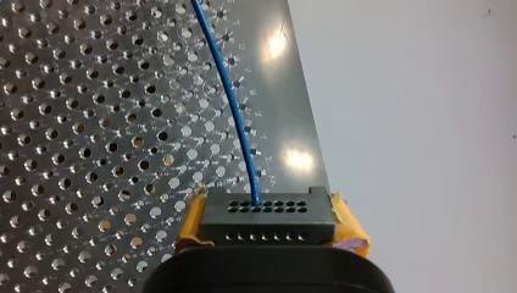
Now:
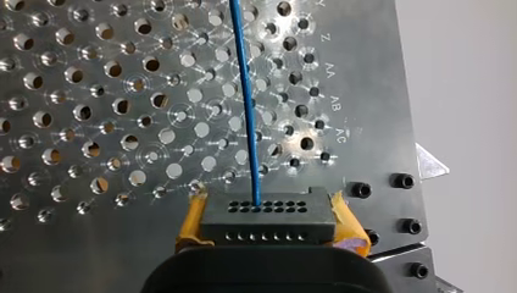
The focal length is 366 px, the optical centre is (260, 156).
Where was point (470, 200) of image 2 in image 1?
[389, 259]
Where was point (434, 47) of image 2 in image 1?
[351, 152]
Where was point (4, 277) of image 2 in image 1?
out of view
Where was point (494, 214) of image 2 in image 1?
[410, 267]
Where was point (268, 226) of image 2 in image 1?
on the gripper
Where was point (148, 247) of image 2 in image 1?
out of view
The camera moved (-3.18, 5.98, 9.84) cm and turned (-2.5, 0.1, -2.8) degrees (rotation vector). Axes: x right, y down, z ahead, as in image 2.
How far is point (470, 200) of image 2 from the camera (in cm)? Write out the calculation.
Same point in image 1: (389, 259)
Lens distortion: small
With the camera's turn undone = (389, 259) rotated by (2.5, -0.1, 2.8) degrees = (382, 248)
Parallax in x = 382 - 470 = -88 px
Pixels from centre = 382 - 260 = 122 px
Depth = (focal length * move right - pixels from centre * move ahead) / parallax = (366 * (-3.18) - 122 * 9.84) / (-88) = (-1163.88 - 1200.48) / (-88) = -2364.36 / (-88) = 26.9 cm
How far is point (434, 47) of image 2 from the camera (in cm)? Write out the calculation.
Same point in image 1: (351, 152)
Lens distortion: small
With the camera's turn undone = (351, 152) rotated by (2.5, -0.1, 2.8) degrees = (351, 140)
Parallax in y = 140 - 47 = 93 px
Pixels from centre = 140 - 156 = -16 px
Depth = (focal length * move down - pixels from centre * move ahead) / parallax = (366 * 5.98 - (-16) * 9.84) / 93 = (2188.68 - (-157.44)) / 93 = 2346.12 / 93 = 25.2 cm
